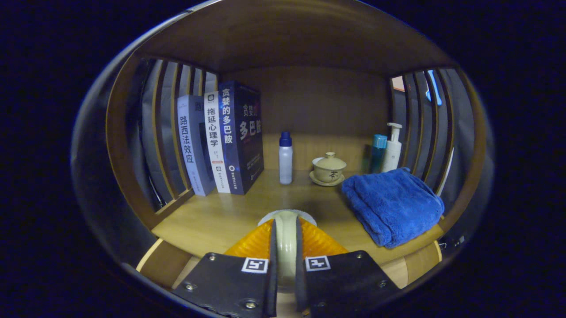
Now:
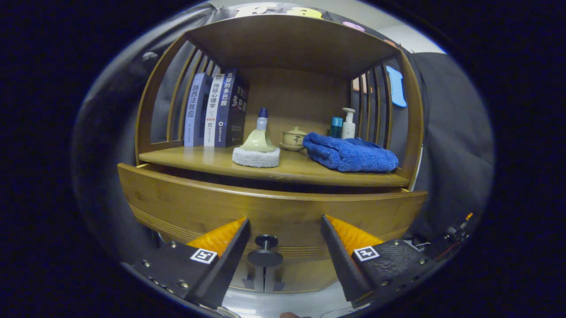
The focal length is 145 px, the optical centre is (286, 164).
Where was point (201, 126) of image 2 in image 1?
[208, 169]
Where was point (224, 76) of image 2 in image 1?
[219, 95]
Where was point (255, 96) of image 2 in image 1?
[270, 106]
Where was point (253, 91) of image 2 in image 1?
[267, 101]
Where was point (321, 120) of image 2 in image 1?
[358, 133]
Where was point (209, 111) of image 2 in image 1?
[213, 151]
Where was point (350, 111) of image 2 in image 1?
[396, 127]
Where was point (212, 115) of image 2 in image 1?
[218, 156]
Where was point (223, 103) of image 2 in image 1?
[228, 139]
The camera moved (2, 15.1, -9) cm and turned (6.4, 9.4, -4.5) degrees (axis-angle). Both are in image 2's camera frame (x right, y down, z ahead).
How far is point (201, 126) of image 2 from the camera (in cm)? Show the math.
In image 1: (208, 169)
Lens distortion: too large to triangulate
Depth by eye: about 34.7 cm
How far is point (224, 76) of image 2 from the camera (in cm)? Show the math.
In image 1: (219, 95)
Lens distortion: too large to triangulate
Depth by eye: about 31.0 cm
